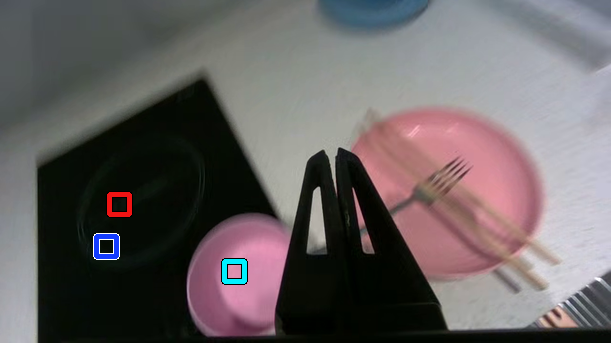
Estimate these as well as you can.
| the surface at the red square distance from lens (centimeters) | 45.3 |
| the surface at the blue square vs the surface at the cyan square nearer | surface at the cyan square |
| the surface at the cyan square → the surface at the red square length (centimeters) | 22.7 |
